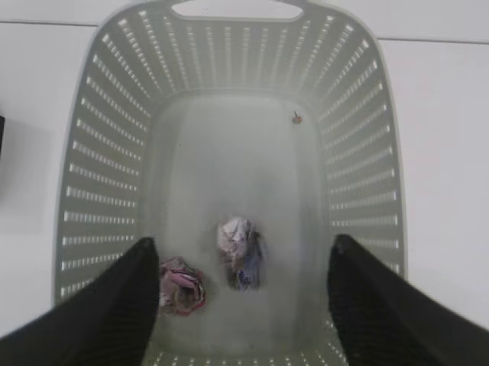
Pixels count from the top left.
Q1. Does the hand have to go higher or lower in its camera image to point at the basket located at x=229, y=69? Use a full sentence.
A1. In this camera frame, the fingers aim at the basket located at x=229, y=69 once they move up.

Q2. How far ahead, along the approach direction, is the basket located at x=229, y=69 from the gripper fingers, in inches? Use a full sentence.
A2. The remaining forward travel before the fingers are even with the basket located at x=229, y=69 is 6.1 inches.

